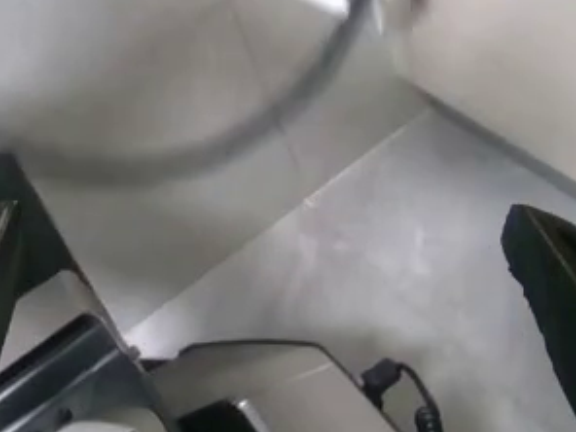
> Which is farther from the spot the photo was taken from, pixel (261, 230) or pixel (193, 28)? Tell me briefly.
Pixel (261, 230), it's more distant.
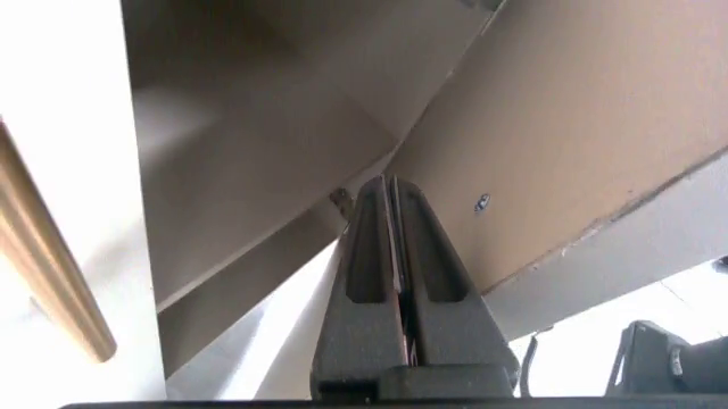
> Which is farther from the spot the photo was taken from, pixel (93, 21) or pixel (192, 386)? Tell me briefly.
Pixel (192, 386), it's more distant.
